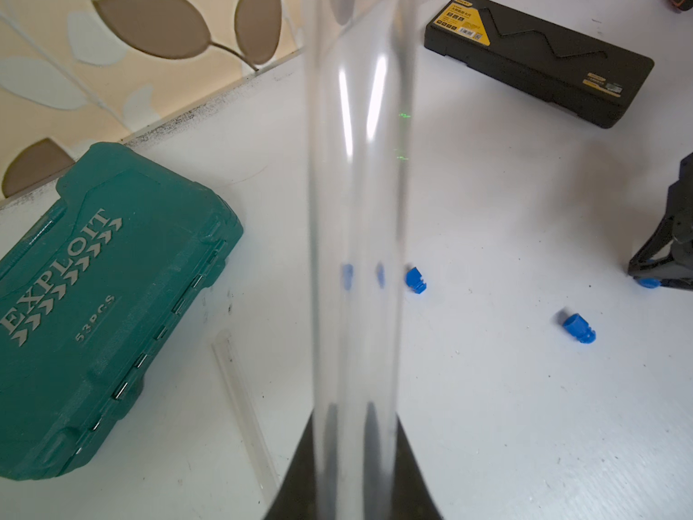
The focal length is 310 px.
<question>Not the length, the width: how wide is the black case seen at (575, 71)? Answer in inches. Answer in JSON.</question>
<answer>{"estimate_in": 3.5}</answer>
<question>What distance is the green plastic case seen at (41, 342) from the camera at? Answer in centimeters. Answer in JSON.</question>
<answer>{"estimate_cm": 24.2}</answer>
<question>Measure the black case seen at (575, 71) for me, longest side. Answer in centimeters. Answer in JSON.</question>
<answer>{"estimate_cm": 24.2}</answer>
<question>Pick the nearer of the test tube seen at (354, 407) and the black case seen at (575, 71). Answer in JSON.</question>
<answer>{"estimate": "test tube"}</answer>
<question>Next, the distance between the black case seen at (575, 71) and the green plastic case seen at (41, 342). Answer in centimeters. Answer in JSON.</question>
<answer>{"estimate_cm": 56.3}</answer>
